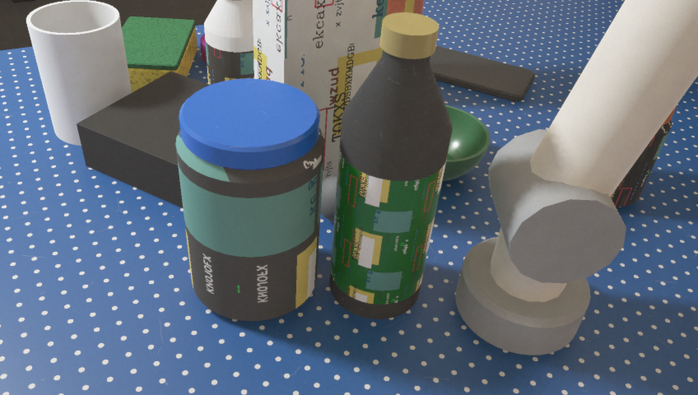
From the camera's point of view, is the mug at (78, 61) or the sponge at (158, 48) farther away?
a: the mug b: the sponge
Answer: b
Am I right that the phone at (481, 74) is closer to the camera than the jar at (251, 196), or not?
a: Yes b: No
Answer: b
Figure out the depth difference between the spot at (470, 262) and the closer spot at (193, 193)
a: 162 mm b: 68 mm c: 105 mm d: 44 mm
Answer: b
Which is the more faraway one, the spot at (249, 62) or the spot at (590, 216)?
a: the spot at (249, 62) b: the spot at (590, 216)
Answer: a
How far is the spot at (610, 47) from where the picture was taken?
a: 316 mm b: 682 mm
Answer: a
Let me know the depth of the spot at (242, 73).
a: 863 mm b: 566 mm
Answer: b
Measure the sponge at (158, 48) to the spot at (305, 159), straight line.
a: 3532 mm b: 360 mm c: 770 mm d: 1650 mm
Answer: b
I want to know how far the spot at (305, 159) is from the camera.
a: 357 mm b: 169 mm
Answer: a
